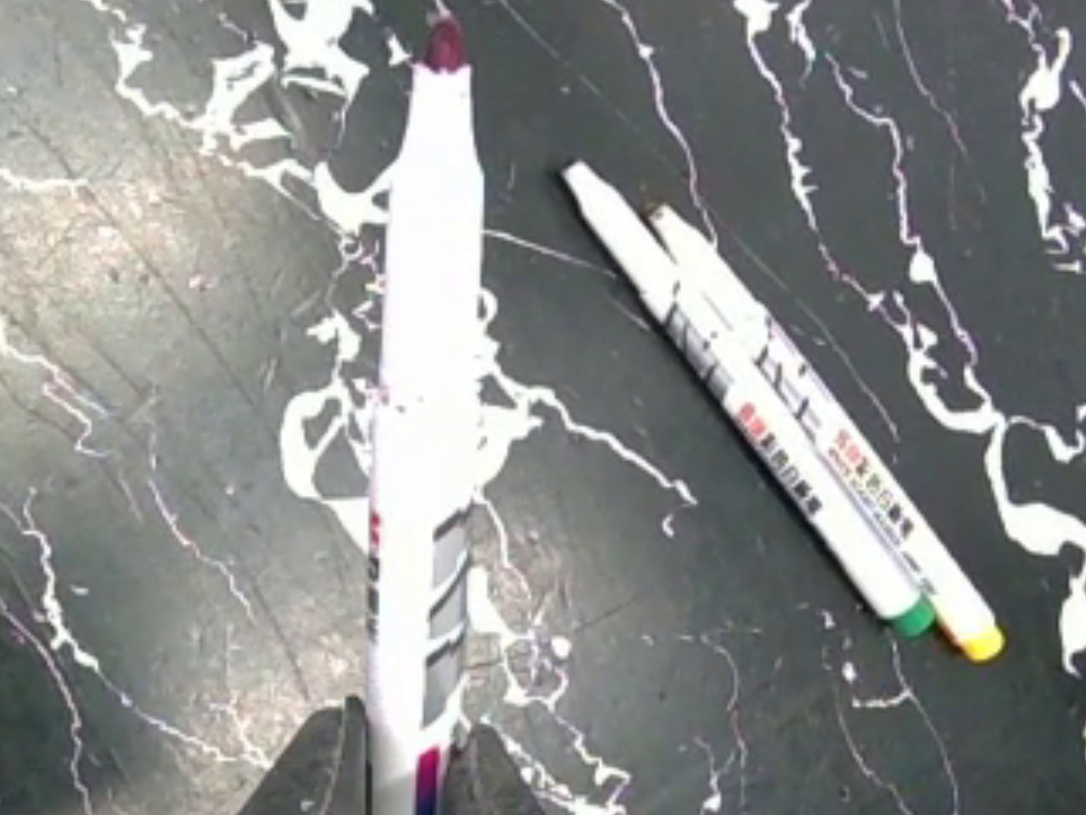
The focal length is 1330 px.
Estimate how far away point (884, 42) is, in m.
0.294
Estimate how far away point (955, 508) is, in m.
0.308
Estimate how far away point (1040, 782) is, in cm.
32.2
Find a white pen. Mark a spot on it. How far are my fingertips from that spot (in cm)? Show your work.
Where the fingertips would meet: pixel (406, 749), depth ~ 14.9 cm
White pen: pixel (685, 316), depth ~ 27.1 cm
Forward = object depth - fingertip depth = 27.1 - 14.9 = 12.2 cm
Right of the fingertips ~ 5.5 cm
Down from the fingertips ~ -7.3 cm
Total distance = sqrt(forward**2 + right**2 + down**2) = sqrt(12.2**2 + 5.5**2 + (-7.3)**2) = 15.2 cm
